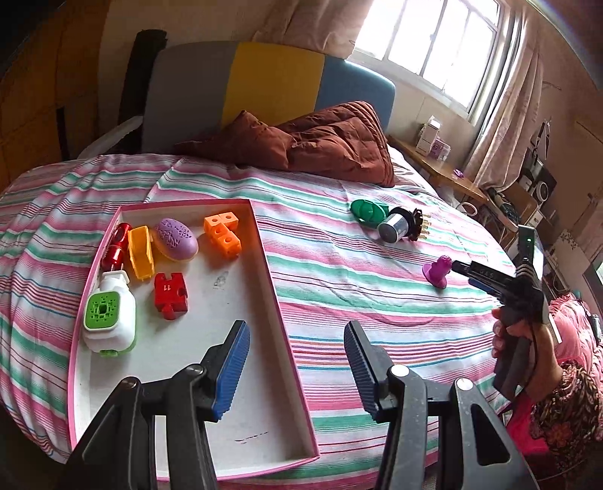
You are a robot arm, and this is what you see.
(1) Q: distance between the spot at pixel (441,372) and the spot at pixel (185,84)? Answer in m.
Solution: ~1.17 metres
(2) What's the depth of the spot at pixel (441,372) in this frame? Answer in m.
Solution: ~0.21 metres
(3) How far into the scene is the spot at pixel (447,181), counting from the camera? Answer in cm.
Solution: ~87 centimetres
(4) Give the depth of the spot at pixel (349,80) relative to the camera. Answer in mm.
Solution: ~756 millimetres
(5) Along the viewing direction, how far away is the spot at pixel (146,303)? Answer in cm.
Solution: ~19 centimetres
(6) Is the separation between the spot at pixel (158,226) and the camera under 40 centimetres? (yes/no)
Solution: yes
